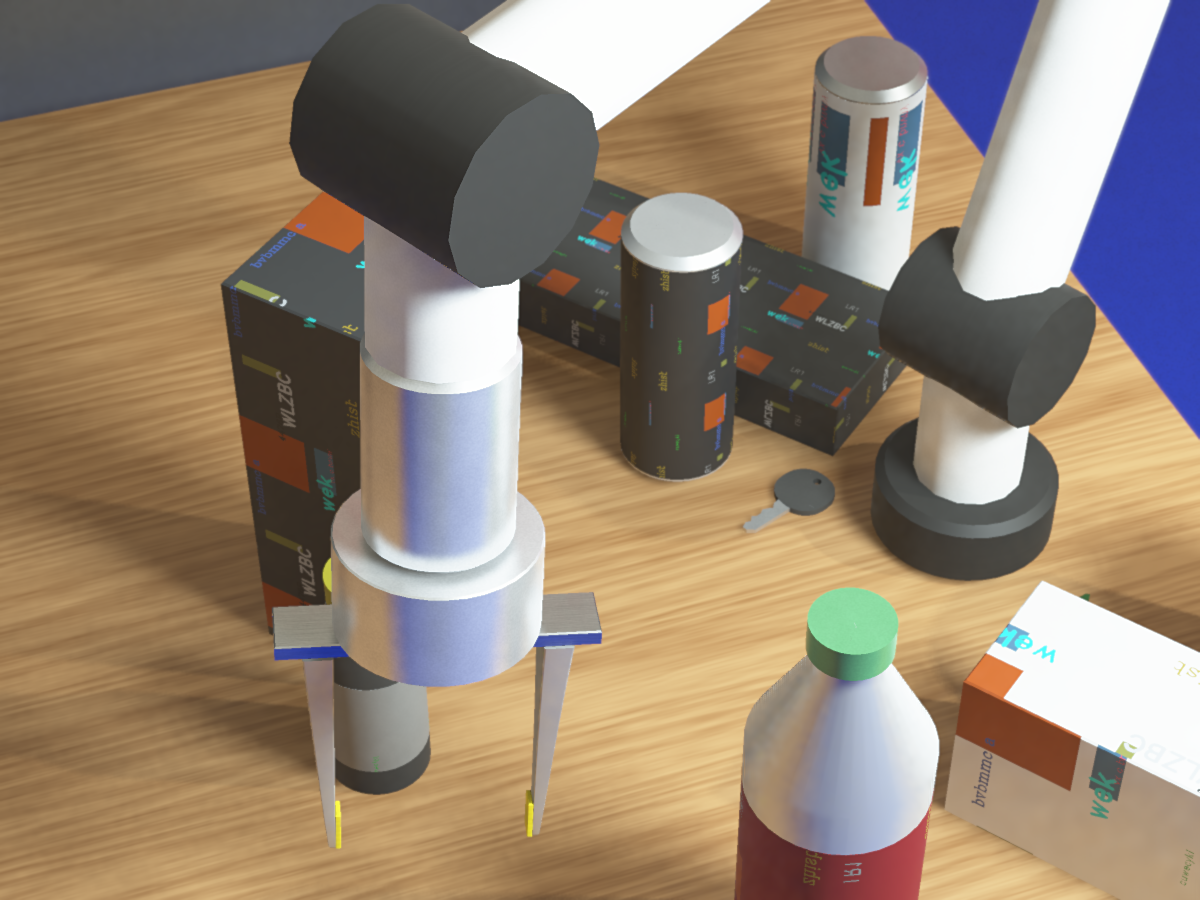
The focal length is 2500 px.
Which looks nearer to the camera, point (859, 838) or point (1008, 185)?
point (859, 838)

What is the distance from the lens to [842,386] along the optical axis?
3.820 ft

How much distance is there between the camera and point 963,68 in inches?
108.71

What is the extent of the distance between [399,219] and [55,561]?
17.99 inches

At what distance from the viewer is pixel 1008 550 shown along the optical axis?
1103 mm

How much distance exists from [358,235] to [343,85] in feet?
0.82

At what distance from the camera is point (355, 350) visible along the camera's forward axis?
93.8 cm

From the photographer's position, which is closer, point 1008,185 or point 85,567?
point 1008,185

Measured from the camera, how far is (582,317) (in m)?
1.21

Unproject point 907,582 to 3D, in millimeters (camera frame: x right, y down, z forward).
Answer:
(137, 59, 1116)

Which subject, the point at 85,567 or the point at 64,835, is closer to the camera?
the point at 64,835

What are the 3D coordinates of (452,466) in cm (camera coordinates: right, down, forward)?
(-4.6, 0.5, 78.5)

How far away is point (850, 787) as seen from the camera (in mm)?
840

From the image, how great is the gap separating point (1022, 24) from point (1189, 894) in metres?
1.99

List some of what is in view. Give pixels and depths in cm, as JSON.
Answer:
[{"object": "bottle", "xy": [837, 766], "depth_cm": 83.8}]

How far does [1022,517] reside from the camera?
1098 millimetres

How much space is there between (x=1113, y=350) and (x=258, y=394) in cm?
45.7

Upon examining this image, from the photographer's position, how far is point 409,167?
28.12 inches
